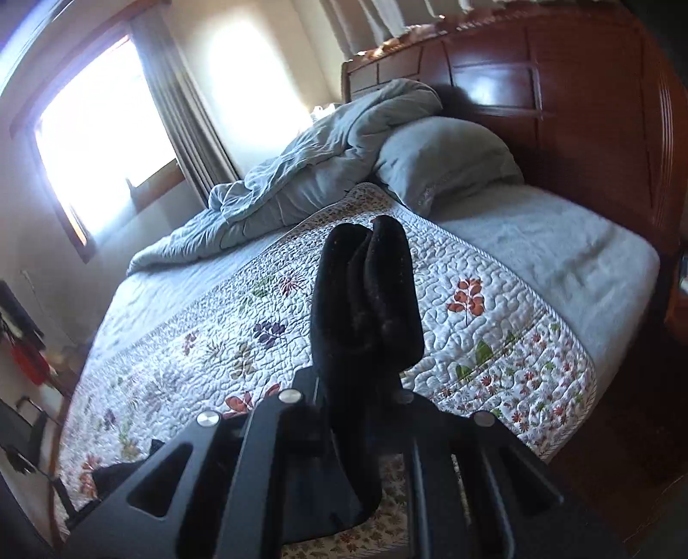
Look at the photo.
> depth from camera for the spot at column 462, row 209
~59.1 cm
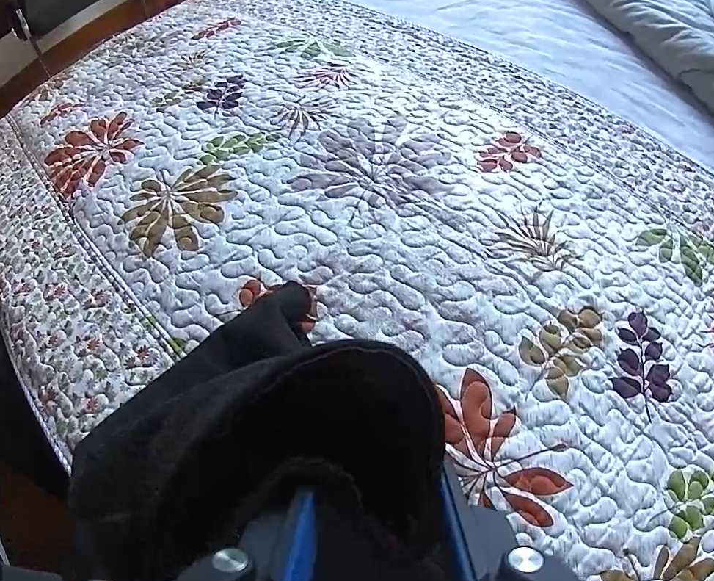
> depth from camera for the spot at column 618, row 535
~25.3 cm
